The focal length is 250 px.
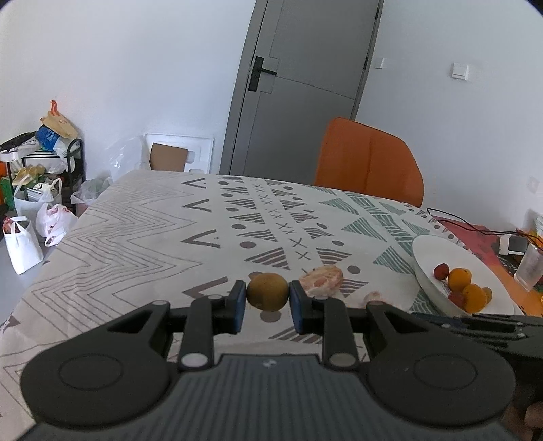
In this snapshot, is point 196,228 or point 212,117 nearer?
point 196,228

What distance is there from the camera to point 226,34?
1.193 meters

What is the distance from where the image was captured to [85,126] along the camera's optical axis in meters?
1.243

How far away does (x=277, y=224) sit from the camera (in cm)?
34.6

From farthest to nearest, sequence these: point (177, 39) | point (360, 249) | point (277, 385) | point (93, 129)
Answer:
1. point (93, 129)
2. point (177, 39)
3. point (360, 249)
4. point (277, 385)

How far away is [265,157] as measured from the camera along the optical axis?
1.673 meters

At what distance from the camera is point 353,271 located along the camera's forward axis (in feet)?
0.965

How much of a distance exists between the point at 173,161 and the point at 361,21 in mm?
1662

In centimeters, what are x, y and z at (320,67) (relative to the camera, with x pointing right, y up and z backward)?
(33.6, 106.2, -141.5)

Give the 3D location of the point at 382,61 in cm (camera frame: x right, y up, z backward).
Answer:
(76.2, 111.8, -130.7)

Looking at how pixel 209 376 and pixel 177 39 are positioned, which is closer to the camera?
pixel 209 376

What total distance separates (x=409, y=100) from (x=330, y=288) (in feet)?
4.586

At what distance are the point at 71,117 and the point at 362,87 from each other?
204.2 centimetres

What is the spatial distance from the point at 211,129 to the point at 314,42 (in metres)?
0.910

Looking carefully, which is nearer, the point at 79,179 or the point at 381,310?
the point at 381,310

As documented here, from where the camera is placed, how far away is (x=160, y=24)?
105.1cm

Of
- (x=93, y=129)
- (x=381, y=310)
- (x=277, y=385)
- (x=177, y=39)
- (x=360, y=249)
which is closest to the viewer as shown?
(x=277, y=385)

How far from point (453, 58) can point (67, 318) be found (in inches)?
60.73

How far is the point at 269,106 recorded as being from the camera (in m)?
1.499

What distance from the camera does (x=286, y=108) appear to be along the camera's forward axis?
1.529 metres

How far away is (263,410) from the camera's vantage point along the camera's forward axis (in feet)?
0.140

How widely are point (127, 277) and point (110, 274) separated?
0.058 ft

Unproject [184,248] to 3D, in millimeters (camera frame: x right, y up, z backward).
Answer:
(-92, -23, -260)
